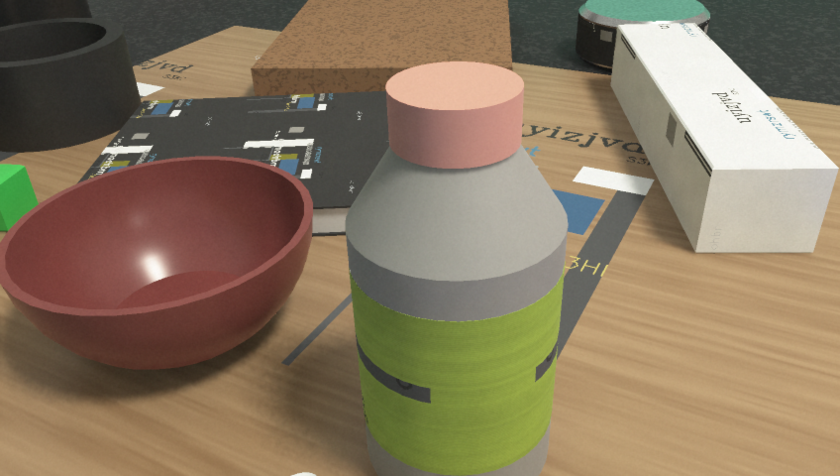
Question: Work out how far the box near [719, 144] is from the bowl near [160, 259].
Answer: 8.9 inches.

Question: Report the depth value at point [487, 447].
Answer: 7.1 inches.

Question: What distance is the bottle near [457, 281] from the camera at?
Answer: 6.0 inches.

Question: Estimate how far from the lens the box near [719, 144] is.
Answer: 11.4 inches.

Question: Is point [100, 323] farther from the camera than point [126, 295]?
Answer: No.

